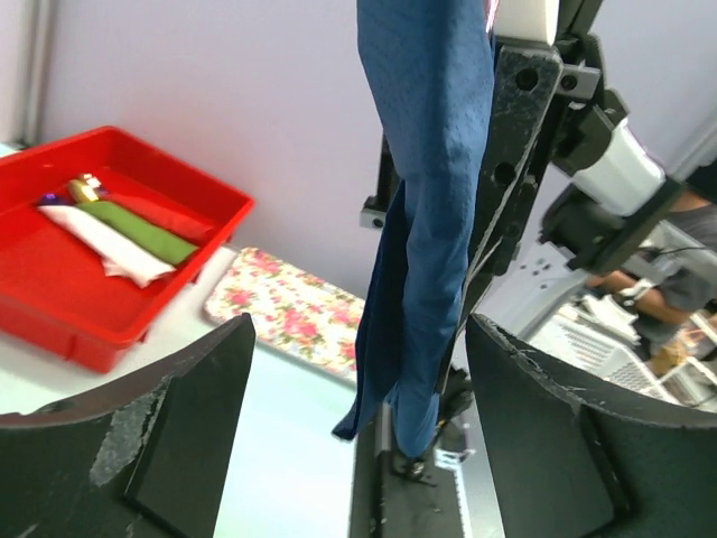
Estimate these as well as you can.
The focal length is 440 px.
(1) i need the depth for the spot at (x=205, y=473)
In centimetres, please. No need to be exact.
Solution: 10 cm
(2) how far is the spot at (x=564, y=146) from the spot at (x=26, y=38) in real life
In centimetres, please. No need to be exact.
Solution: 82 cm
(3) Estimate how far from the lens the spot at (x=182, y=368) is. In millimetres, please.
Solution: 97 mm
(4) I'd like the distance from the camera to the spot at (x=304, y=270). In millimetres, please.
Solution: 904 mm
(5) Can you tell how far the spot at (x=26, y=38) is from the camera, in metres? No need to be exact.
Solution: 0.69 m
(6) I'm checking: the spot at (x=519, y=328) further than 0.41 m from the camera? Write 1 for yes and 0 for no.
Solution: 1
